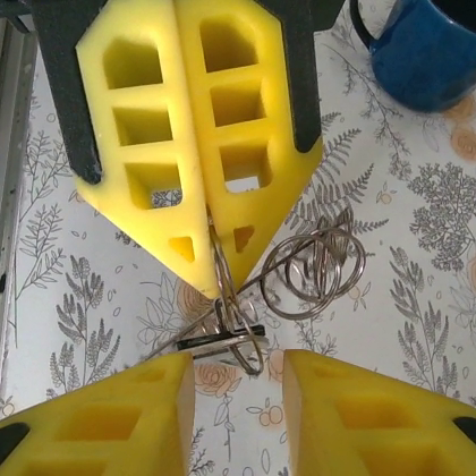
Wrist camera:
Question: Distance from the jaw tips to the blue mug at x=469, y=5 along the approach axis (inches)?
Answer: 11.3 in from the fingertips.

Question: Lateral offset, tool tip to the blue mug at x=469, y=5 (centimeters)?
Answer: From here, 17.7 cm right.

